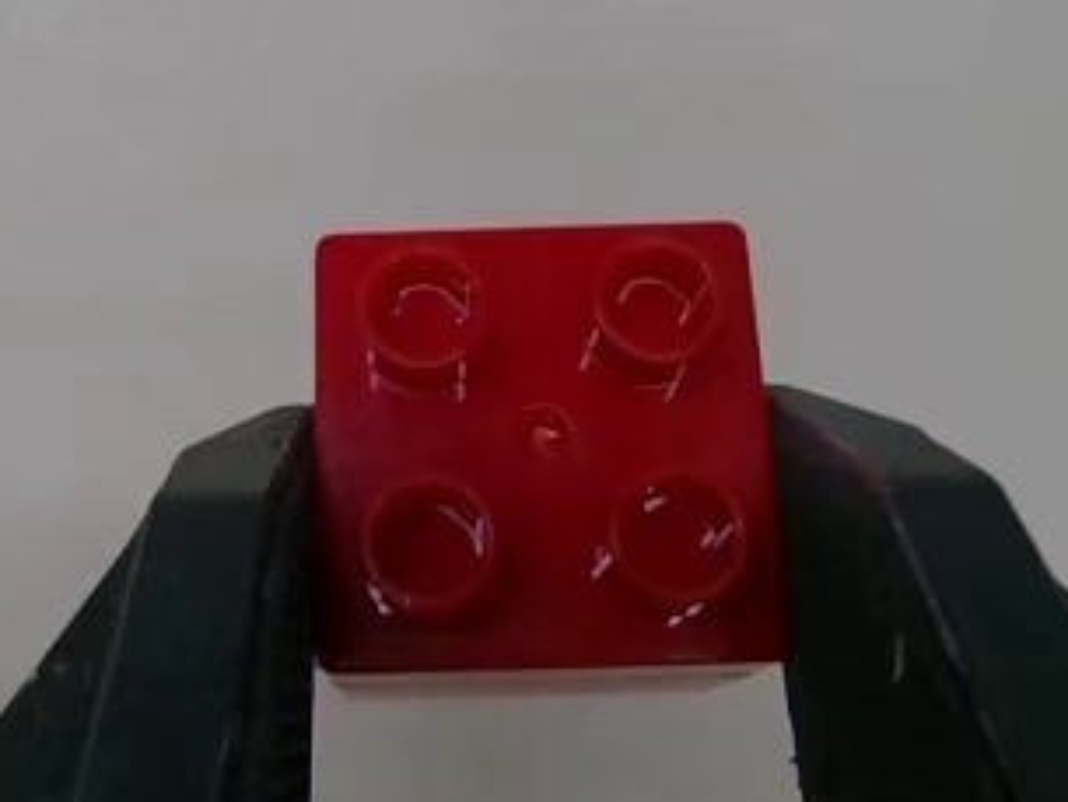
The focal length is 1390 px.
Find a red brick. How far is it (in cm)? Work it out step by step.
Position in the image: (541, 446)
Edges: (317, 456), (772, 444)
Apparent span = √((772 − 317)² + (456 − 444)²) = 455 px
Real span ≈ 3.0 cm
Distance from the camera = focal length × real span / apparent span = 1390 × 3.0 / 455 = 9.2 cm
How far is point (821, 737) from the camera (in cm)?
8.3
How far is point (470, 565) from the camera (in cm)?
8.7
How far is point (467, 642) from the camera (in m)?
0.086
